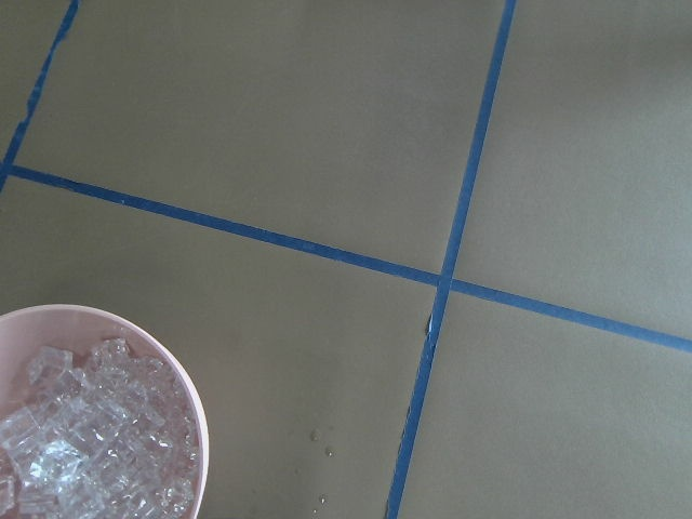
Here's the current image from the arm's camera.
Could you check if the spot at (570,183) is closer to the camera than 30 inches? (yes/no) yes
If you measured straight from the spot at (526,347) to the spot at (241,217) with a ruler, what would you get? around 10.5 inches
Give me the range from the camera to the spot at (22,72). around 18.3 inches
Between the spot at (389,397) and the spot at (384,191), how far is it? around 6.9 inches
